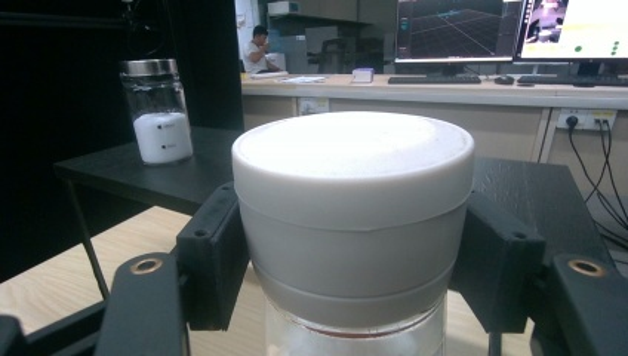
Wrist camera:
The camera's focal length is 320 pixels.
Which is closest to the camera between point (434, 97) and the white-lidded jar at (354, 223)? The white-lidded jar at (354, 223).
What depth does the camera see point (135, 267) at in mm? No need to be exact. Around 67mm.
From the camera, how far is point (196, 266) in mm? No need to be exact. Around 71mm.
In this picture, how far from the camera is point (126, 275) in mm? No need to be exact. Around 64mm.
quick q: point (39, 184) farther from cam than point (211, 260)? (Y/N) Y.
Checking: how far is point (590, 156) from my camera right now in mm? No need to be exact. Around 1168mm.
